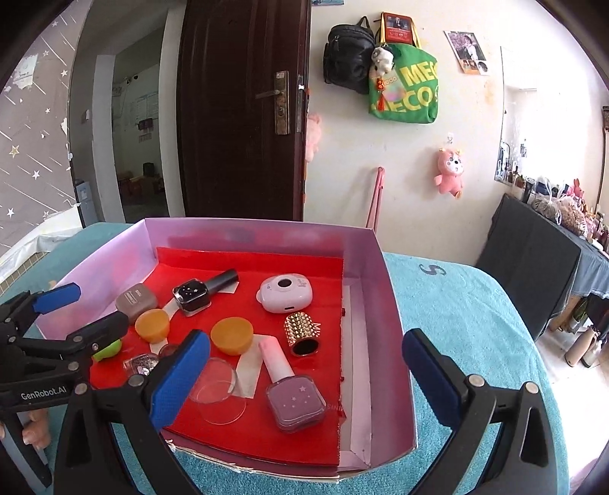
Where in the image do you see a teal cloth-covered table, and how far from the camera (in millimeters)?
(476, 324), 208 millimeters

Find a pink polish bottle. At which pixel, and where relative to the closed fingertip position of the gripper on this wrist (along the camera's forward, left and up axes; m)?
(295, 400), offset (0.001, 0.007, -0.050)

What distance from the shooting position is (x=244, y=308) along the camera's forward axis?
23.0cm

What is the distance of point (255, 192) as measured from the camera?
38.02 inches

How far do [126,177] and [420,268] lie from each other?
5.182 meters

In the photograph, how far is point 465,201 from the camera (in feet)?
3.333

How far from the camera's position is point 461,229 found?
1096mm

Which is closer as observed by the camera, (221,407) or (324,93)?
(221,407)

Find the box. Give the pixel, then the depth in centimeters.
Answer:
(385, 274), 17.7 centimeters

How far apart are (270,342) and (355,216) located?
1113mm

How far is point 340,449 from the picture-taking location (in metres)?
0.115

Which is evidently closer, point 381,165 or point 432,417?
point 432,417

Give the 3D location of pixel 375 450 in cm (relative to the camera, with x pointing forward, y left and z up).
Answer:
(10.6, -4.4, -11.6)

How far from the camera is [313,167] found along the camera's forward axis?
1.108m

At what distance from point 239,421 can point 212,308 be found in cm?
12.5

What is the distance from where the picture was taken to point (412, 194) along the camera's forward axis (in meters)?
1.068

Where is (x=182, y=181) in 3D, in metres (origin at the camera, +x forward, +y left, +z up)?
(1.179, 0.720, 0.488)

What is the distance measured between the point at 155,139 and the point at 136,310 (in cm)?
439.3

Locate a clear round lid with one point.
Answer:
[213, 385]

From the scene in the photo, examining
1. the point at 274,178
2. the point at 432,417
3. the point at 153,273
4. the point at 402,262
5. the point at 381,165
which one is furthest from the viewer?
the point at 381,165

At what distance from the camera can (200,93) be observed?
828 millimetres
